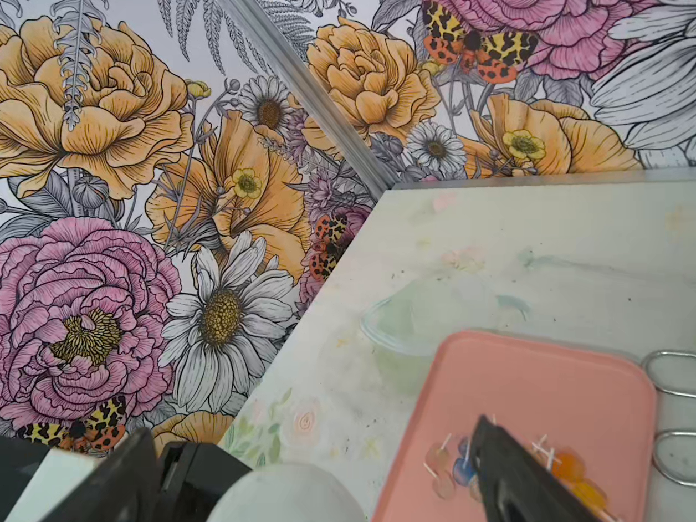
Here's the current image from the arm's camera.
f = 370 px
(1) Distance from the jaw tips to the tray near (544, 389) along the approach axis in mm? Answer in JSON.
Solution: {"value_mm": 217}
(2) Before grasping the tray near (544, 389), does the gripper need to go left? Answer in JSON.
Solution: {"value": false}
